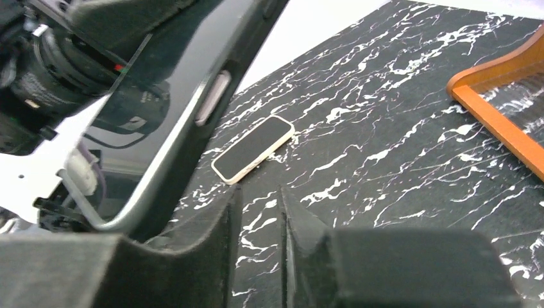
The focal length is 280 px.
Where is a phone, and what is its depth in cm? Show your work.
Location: (271, 134)
Opposite edges: (219, 176), (285, 120)
Span in pixels = √((285 − 219)² + (176 − 120)²) = 87 px
Physical span ≈ 15.2 cm
Depth = focal length × physical span ÷ span in pixels = 280 × 15.2 ÷ 87 = 48.9 cm
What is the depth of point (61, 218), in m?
0.334
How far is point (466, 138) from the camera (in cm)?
34.5
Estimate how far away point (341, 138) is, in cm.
42.8
